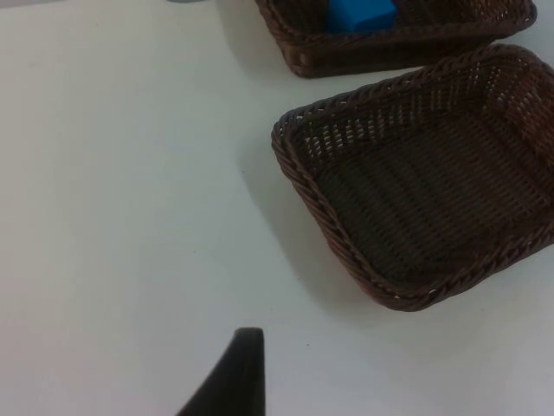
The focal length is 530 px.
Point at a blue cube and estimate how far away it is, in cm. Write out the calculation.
Pixel: (347, 15)
Opposite edges: (327, 16), (395, 16)
Apparent span = 395 - 327 = 68 px
Actual span ~ 6.8 cm
Distance from the camera = focal length * actual span / apparent span = 530 * 6.8 / 68 = 53.0 cm
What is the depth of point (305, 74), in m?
0.541
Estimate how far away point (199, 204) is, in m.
0.459
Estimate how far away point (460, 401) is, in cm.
39.7
